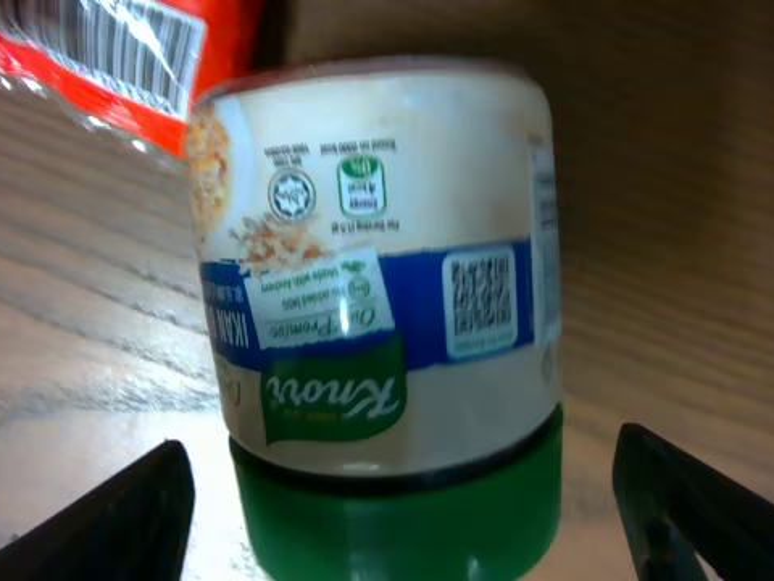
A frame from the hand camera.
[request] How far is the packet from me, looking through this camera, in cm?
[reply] Maybe 10.2 cm.
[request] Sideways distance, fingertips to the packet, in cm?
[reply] Looks like 5.2 cm left.
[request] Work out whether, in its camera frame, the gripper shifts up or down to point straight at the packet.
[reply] Up, in the camera frame.
